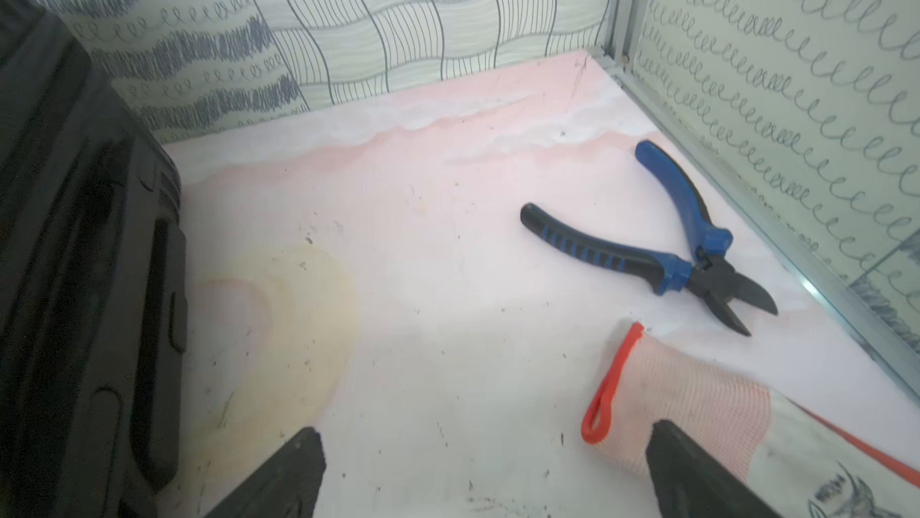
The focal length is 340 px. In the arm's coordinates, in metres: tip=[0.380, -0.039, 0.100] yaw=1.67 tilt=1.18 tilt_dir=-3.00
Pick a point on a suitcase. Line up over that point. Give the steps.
Suitcase: at (79, 267)
Going straight down, the gripper lands at: (498, 496)
Offset right in the image ≈ -0.200 m
Offset up in the image ≈ 0.077 m
Image right, in the arm's axes = (cos(yaw), sin(yaw)) = (cos(1.67), sin(1.67)) = (-0.099, 0.995)
Image up, in the arm's axes = (-sin(yaw), cos(yaw)) = (-0.995, -0.099)
Move = offset right × image right + offset up × image up = -0.200 × (-0.099, 0.995) + 0.077 × (-0.995, -0.099) = (-0.057, -0.207) m
Goal = tip + move = (0.380, -0.039) + (-0.057, -0.207) = (0.323, -0.246) m
Length of the move = √((-0.057)² + (-0.207)²) = 0.215 m
Already lined up (within 0.02 m)? 0.215 ≥ 0.02, so no
